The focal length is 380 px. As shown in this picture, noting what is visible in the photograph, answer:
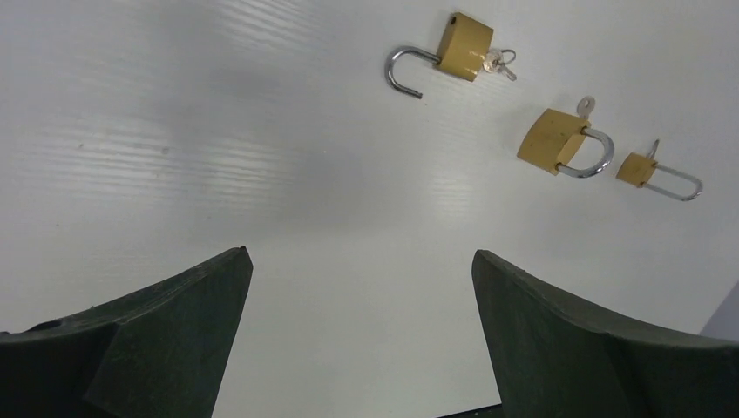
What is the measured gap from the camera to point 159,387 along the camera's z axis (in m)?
0.09

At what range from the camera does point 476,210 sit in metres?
0.34

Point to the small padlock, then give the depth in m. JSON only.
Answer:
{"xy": [636, 170], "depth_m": 0.383}

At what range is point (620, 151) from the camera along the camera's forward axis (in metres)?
0.39

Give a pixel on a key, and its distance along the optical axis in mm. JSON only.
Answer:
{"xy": [498, 61], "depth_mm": 278}

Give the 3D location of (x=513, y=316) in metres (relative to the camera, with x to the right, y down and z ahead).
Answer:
(0.039, 0.029, 0.105)

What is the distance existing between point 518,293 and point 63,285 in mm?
262

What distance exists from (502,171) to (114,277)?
0.992ft

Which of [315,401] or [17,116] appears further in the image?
[315,401]

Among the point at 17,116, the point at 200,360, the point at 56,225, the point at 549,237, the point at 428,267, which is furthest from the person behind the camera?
the point at 549,237

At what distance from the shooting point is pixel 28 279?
219mm

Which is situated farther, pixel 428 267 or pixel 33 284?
pixel 428 267

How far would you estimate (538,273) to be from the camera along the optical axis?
42.3cm

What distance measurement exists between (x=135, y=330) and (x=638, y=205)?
0.52m

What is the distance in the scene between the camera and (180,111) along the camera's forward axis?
21.2 centimetres

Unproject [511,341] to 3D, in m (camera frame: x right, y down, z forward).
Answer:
(0.039, 0.036, 0.106)

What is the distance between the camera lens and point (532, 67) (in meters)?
0.29

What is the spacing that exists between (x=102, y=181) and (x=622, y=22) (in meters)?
0.40

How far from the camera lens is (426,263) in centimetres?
34.5
